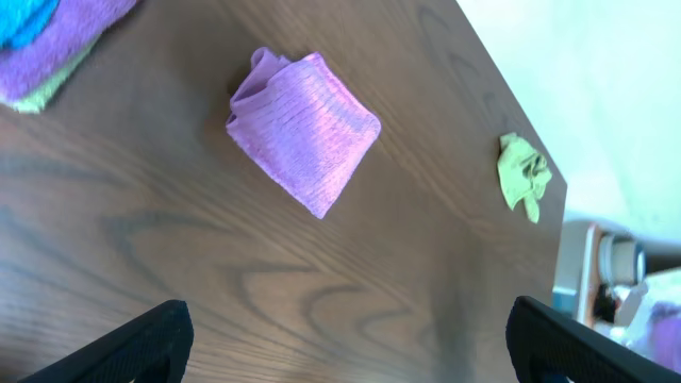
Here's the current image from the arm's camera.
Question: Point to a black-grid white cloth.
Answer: black-grid white cloth not found

Question: Before grasping the folded purple cloth at (303, 127), does the gripper need to go left? Yes or no?
Answer: yes

